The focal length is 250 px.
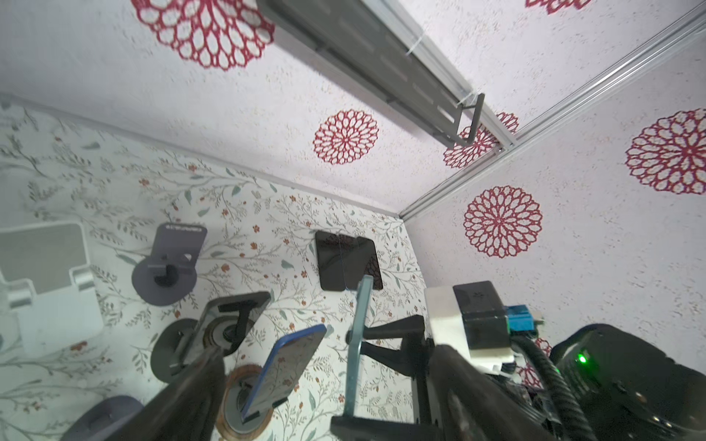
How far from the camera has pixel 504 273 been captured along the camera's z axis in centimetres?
73.2

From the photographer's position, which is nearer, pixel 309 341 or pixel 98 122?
pixel 309 341

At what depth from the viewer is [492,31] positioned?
0.465 m

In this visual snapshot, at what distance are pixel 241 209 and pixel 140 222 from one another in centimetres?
16.9

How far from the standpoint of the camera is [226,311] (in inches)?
10.07

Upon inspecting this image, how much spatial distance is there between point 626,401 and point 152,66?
2.053ft

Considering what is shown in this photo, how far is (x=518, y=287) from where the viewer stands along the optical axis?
0.700 meters

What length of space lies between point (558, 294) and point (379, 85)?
2.213ft

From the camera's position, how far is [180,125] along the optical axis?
495 millimetres

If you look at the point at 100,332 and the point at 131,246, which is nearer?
the point at 100,332

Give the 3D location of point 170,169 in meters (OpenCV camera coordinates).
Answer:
(-0.313, -0.087, 0.468)

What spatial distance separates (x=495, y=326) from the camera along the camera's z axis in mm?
141

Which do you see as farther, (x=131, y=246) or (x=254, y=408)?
(x=131, y=246)

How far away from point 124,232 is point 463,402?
475 millimetres

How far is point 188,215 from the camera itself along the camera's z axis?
44.7cm

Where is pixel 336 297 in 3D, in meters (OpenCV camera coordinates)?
(0.001, 0.169, 0.561)

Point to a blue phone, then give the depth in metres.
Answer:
(284,366), 0.286 metres

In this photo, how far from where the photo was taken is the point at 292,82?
47.7 centimetres
